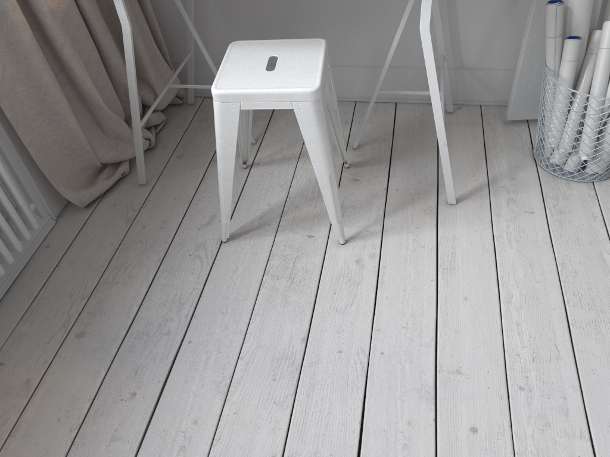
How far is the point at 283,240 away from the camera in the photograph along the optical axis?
1.73m

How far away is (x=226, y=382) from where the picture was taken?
1380mm

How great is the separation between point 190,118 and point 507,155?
4.29 feet

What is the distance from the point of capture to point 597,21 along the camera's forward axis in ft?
5.58

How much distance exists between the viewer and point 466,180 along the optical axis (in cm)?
187

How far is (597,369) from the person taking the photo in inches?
52.3

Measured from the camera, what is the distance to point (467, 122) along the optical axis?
2121 millimetres

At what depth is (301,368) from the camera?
1409 mm

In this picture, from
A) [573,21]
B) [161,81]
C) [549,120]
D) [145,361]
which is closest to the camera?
[145,361]

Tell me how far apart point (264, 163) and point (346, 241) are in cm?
52

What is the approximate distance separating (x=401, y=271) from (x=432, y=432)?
498mm

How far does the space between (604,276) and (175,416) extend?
49.4 inches

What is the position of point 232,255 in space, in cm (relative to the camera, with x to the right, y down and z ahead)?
(-23, 9, 170)

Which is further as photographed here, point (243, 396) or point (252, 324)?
point (252, 324)

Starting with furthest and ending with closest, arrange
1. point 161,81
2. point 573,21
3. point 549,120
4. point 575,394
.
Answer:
point 161,81 > point 549,120 > point 573,21 > point 575,394

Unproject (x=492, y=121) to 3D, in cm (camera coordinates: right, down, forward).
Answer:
(75, -42, 212)

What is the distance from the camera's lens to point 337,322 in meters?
1.49

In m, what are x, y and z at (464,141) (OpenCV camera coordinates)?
(0.62, -0.33, 2.04)

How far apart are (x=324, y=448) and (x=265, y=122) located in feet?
4.57

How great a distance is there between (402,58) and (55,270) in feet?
4.98

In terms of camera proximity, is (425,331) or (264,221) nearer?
(425,331)

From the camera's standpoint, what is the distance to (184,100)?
2.41m
